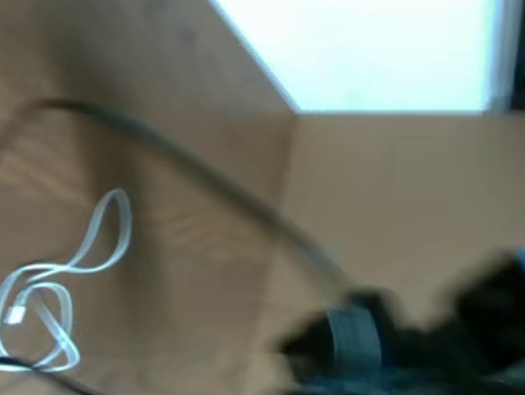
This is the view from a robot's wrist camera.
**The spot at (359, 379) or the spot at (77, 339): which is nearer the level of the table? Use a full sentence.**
The one that's lower is the spot at (77, 339).

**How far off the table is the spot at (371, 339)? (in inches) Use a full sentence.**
The spot at (371, 339) is 14.1 inches above the table.

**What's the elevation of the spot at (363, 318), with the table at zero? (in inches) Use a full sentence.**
Relative to the table, the height of the spot at (363, 318) is 13.9 inches.

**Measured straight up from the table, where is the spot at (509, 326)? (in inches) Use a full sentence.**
The spot at (509, 326) is 16.0 inches above the table.

